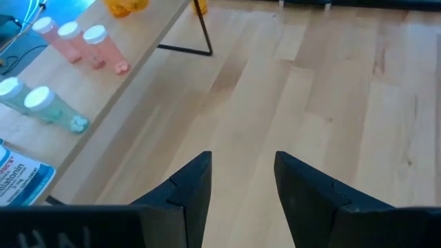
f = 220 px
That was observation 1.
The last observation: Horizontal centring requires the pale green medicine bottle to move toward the right.
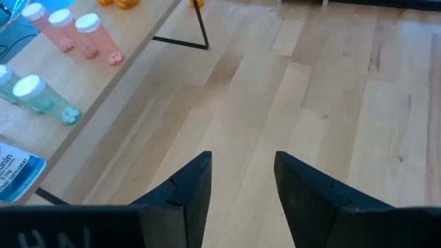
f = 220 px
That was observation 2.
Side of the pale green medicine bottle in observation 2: left.
